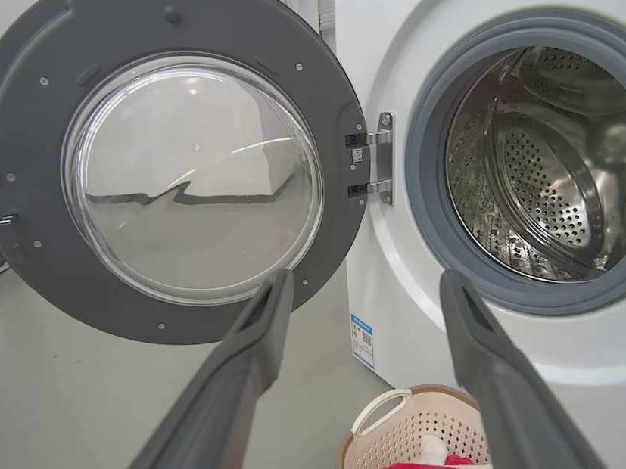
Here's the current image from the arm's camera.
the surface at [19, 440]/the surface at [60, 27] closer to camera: surface at [60, 27]
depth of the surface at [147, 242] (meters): 0.433
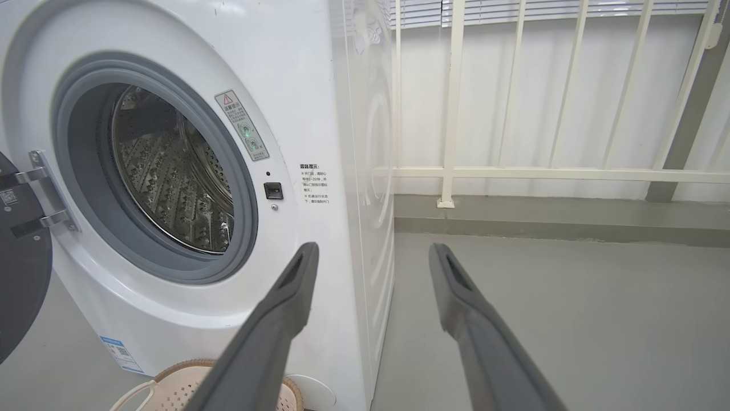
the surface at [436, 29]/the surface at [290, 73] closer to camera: surface at [290, 73]
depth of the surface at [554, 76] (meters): 0.999
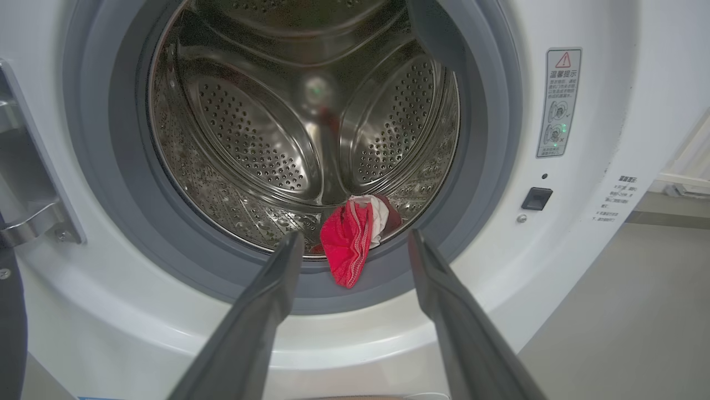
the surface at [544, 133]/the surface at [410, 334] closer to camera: surface at [544, 133]
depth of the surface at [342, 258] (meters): 0.311
